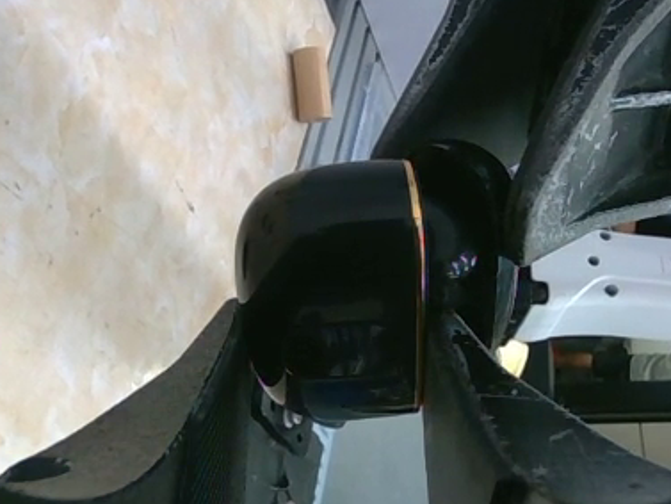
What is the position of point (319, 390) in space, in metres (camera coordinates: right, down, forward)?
(-0.003, 0.023, 0.127)

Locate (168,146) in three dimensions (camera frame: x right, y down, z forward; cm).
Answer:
(-8.6, -5.4, 39.2)

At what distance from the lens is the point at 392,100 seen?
76.9cm

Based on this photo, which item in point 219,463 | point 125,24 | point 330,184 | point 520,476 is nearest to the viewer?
point 520,476

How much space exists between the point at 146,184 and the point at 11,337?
112 mm

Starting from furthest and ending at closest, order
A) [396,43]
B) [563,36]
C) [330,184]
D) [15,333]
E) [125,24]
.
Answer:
[396,43] → [125,24] → [15,333] → [563,36] → [330,184]

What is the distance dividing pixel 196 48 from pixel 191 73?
0.058 feet

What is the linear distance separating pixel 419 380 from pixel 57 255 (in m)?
0.223

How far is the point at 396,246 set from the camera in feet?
0.390

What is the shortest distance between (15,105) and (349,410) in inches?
8.80

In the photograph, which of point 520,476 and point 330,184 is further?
point 330,184

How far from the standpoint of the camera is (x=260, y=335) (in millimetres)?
125

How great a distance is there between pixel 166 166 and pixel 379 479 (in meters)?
0.352

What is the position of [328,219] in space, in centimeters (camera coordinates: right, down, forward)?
(-0.1, -0.5, 11.9)

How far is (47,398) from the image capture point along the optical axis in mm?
299

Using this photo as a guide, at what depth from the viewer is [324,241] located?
119mm

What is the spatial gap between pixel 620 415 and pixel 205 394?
4.735 m

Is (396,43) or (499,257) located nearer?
(499,257)

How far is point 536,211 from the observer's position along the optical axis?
0.125 m

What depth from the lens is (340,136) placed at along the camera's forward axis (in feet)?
2.032

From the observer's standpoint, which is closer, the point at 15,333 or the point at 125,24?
the point at 15,333

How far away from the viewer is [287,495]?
1.525 ft

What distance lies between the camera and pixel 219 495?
9.7 cm
